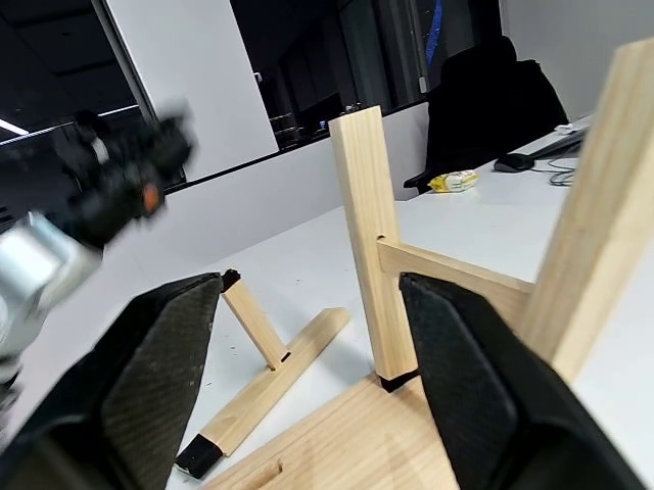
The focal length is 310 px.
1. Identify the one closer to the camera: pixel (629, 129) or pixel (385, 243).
The nearer one is pixel (629, 129).
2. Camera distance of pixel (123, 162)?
It's 0.253 m away.
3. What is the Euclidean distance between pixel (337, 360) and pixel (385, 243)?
Estimated: 0.167 m.
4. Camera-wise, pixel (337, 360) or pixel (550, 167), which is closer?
Pixel (337, 360) is closest.
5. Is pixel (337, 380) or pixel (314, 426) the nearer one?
It looks like pixel (314, 426) is nearer.
